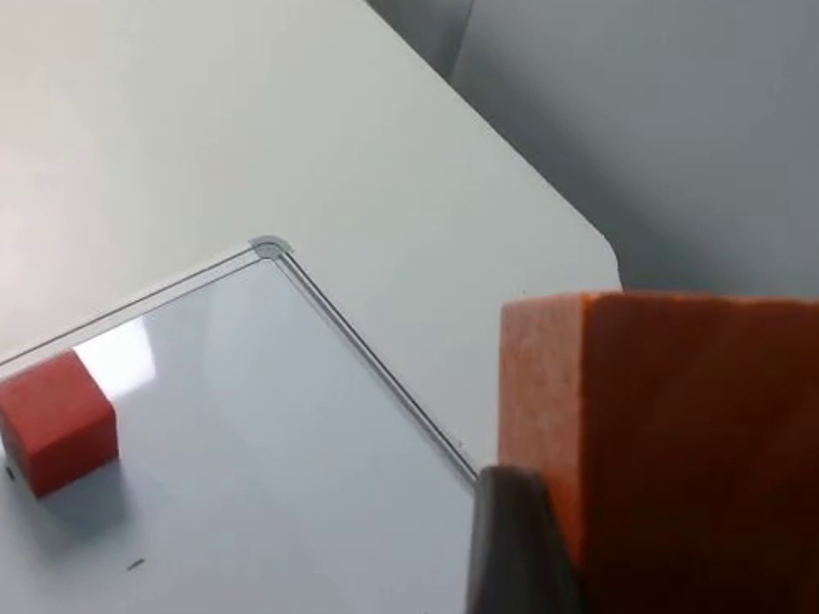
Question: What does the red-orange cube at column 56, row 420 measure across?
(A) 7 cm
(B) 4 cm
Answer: A

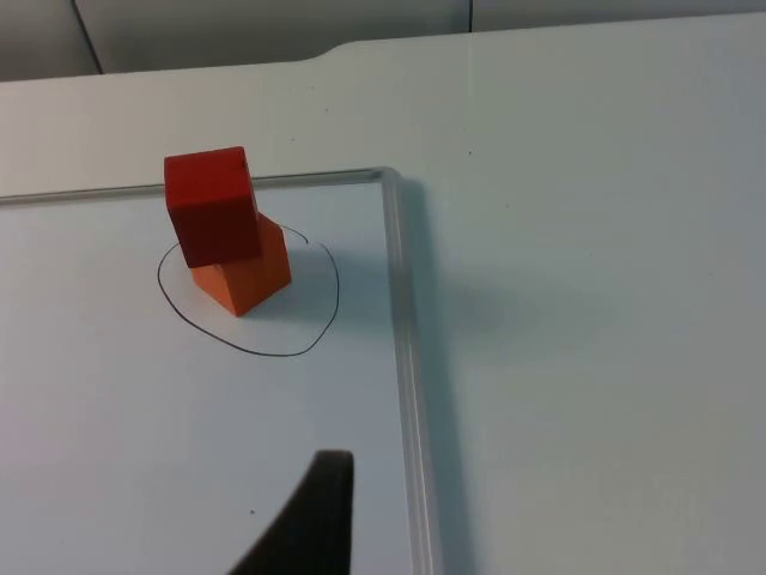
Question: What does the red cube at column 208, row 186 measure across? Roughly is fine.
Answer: 5 cm

